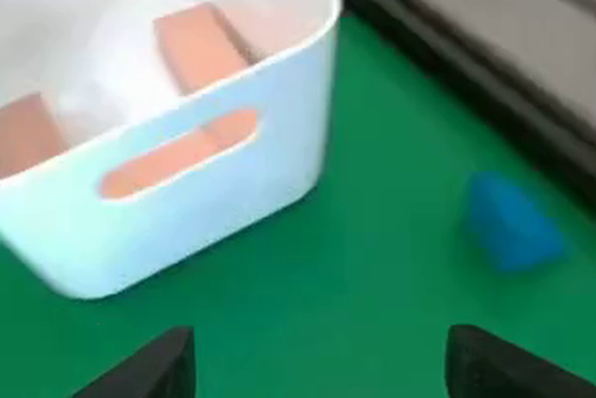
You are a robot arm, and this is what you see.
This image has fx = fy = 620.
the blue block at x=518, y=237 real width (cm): 2.3
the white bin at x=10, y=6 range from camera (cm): 32.0
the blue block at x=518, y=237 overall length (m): 0.039
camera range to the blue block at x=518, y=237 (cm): 21.9
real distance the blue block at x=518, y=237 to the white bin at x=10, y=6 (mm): 270
